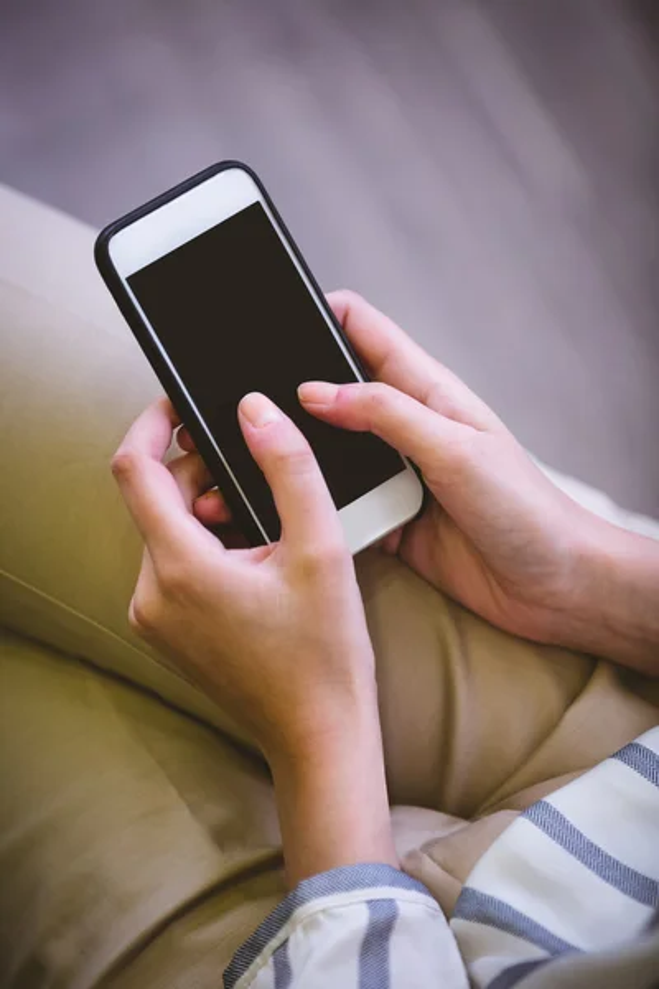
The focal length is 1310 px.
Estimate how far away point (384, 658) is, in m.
0.438
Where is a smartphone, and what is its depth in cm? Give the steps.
Position in the image: (247, 343)
Opposite edges: (158, 198), (366, 544)
Size in the image = √((366 - 158)² + (544 - 198)²) = 404 px
True size ≈ 13.7 cm
Distance = focal length · true size / size in the image = 1310 · 13.7 / 404 = 44.4 cm
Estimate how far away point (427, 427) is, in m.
0.417
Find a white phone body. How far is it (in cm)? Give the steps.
Position in the image: (190, 226)
Opposite edges: (167, 203), (387, 529)
Size in the image = √((387 - 167)² + (529 - 203)²) = 393 px
True size ≈ 13.3 cm
Distance = focal length · true size / size in the image = 1310 · 13.3 / 393 = 44.3 cm
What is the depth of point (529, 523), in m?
0.424
